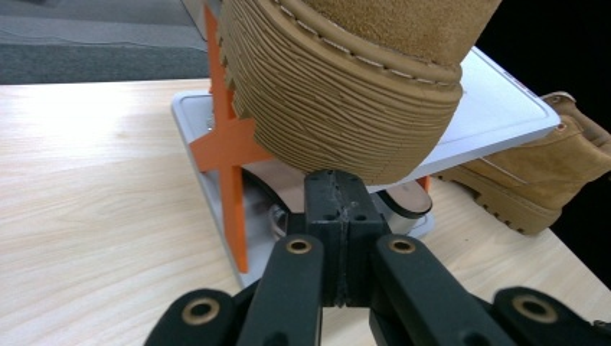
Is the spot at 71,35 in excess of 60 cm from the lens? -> Yes.
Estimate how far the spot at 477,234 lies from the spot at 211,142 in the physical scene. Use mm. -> Approximately 351 mm.
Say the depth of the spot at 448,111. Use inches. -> Close to 5.1 in.
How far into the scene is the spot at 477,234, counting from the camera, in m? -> 0.404 m.
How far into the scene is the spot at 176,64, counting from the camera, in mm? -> It's about 1429 mm away.
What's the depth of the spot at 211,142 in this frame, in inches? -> Roughly 10.1 in.
